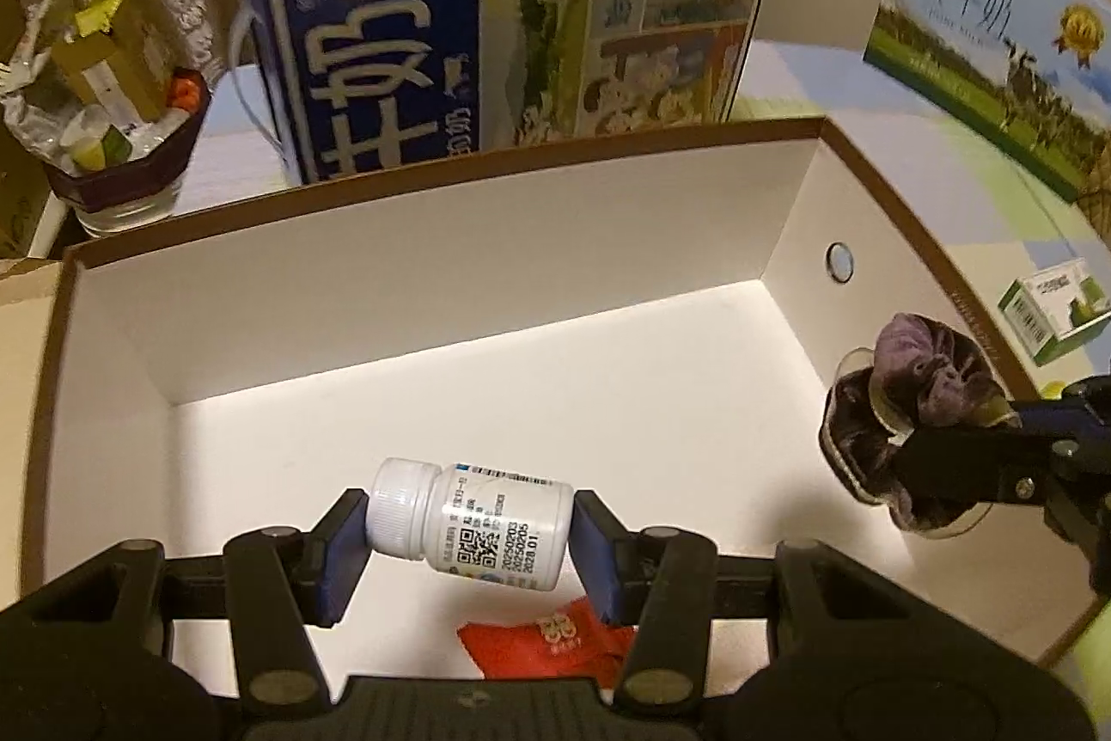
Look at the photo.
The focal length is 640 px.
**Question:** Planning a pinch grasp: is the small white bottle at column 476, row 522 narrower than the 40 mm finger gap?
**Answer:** yes

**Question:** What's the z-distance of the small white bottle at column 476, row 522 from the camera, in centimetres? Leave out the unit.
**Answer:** 13.7

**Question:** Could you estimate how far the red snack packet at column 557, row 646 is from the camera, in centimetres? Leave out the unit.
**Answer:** 22.1

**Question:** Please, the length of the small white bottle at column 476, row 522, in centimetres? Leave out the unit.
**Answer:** 4.5

